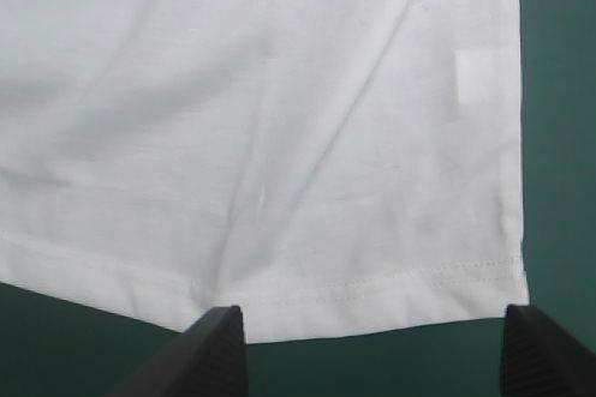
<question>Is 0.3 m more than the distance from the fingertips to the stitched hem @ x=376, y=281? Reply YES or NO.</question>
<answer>YES.</answer>
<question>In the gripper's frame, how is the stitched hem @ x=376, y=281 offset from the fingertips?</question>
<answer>Right by 0.004 m, then down by 0.044 m, then forward by 0.106 m.</answer>
